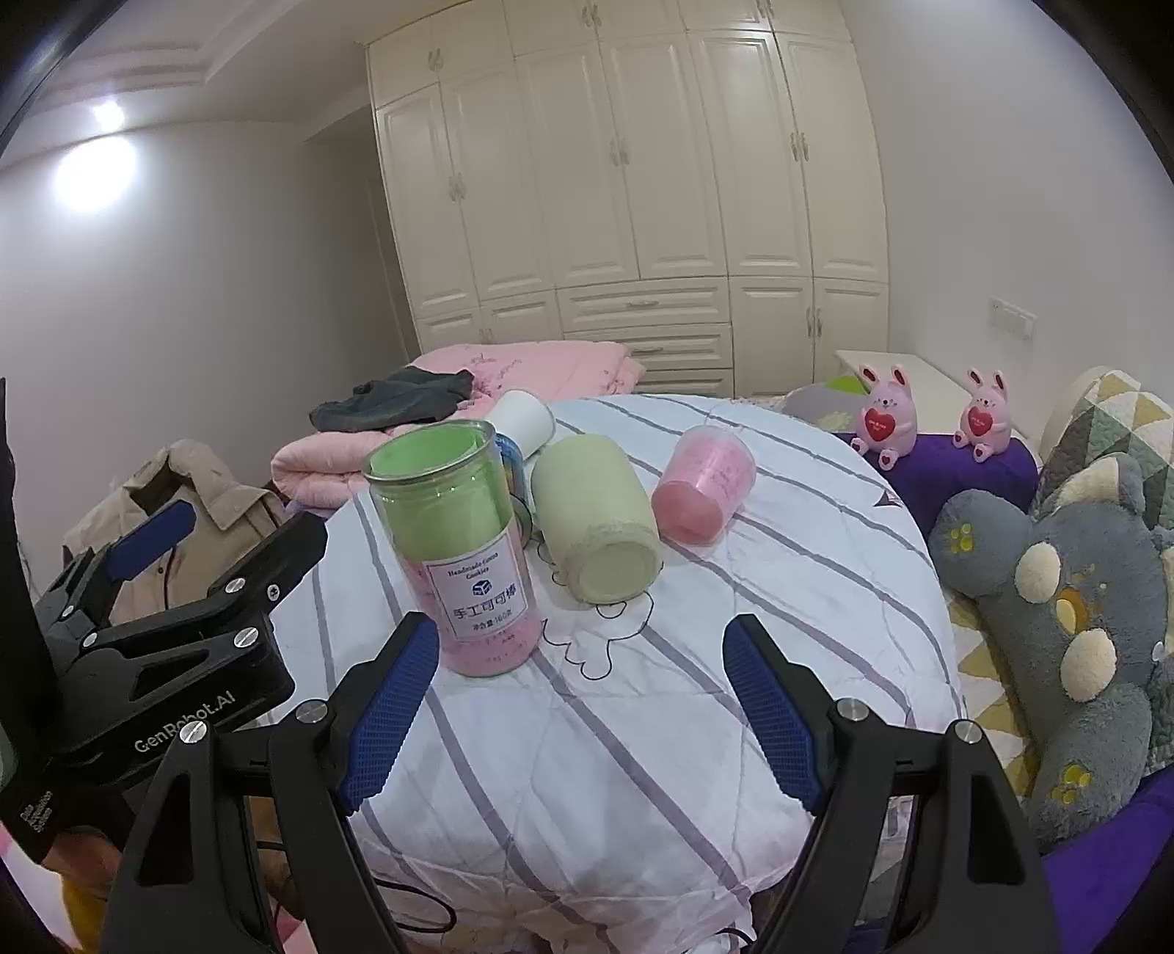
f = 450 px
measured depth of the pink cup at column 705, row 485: 29 centimetres
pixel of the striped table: column 661, row 734
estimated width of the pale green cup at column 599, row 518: 7 centimetres
